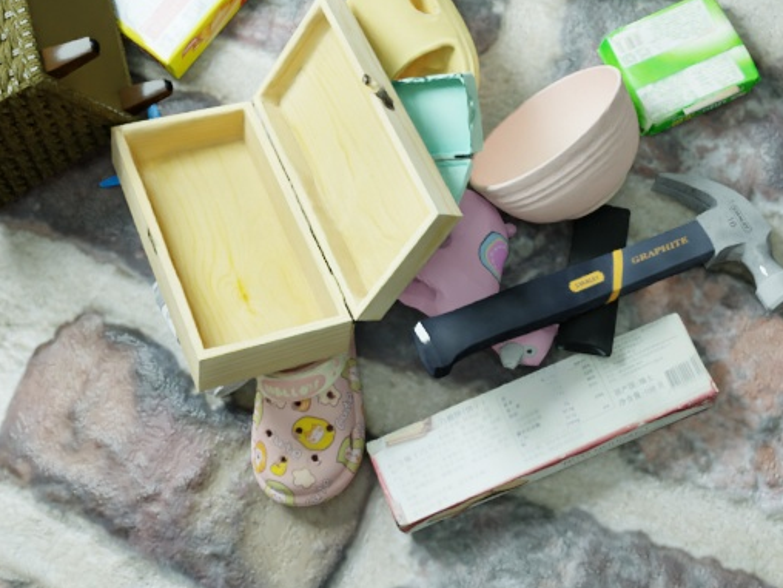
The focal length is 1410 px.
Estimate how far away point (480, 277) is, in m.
1.116
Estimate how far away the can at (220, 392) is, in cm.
117.6
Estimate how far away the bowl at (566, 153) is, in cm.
115.4
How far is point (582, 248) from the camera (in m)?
1.141
